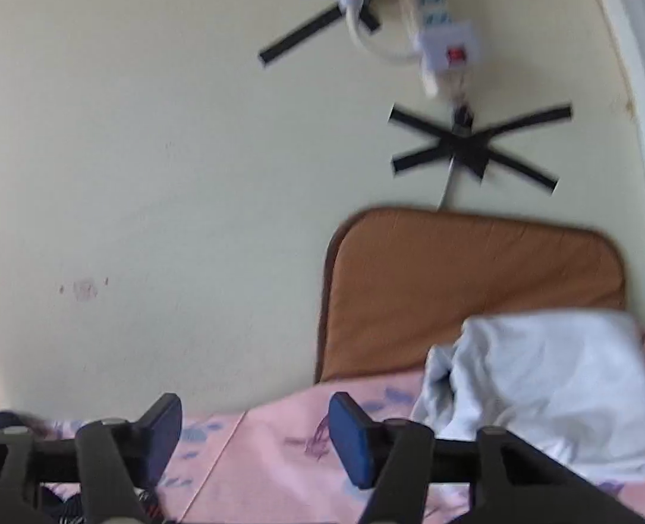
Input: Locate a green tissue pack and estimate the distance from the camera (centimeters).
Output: I can't see the green tissue pack here.
